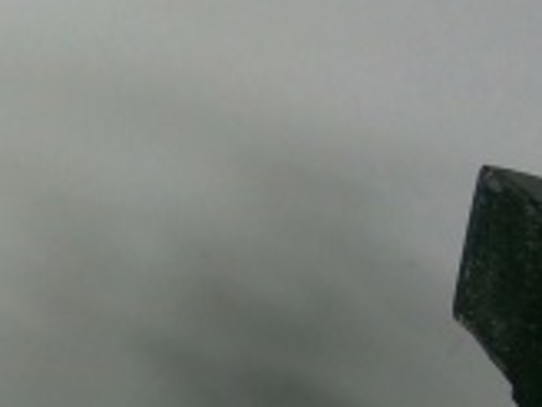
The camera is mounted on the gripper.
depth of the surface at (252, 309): 163 mm
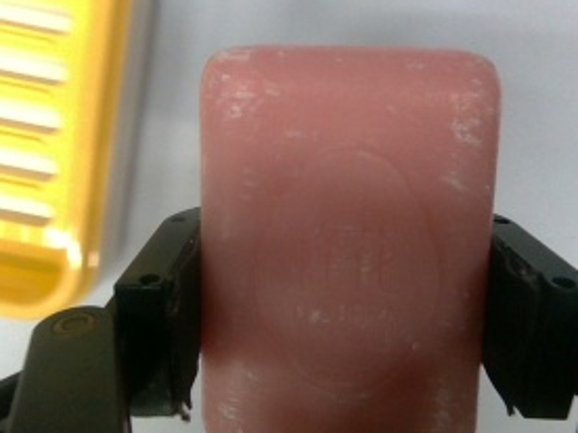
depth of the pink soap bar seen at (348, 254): 69 mm
